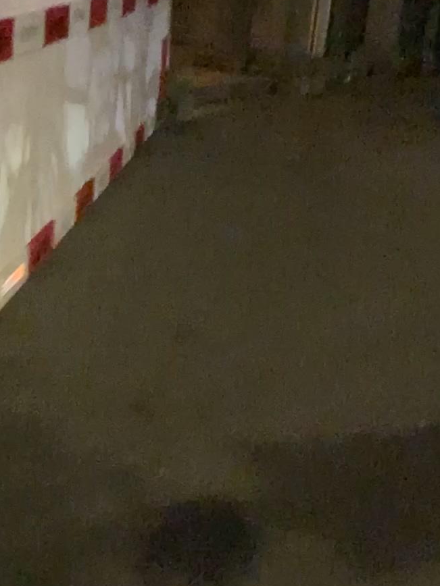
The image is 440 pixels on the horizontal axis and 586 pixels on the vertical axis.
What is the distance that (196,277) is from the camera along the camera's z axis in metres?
4.70

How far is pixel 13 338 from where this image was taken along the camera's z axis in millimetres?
3861

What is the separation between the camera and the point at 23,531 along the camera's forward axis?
2661mm

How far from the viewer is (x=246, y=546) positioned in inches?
106

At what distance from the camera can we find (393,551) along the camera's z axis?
2767mm

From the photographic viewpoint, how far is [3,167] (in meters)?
4.11

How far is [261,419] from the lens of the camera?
3.44 metres

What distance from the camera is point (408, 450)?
335cm

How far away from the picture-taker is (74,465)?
3014 millimetres
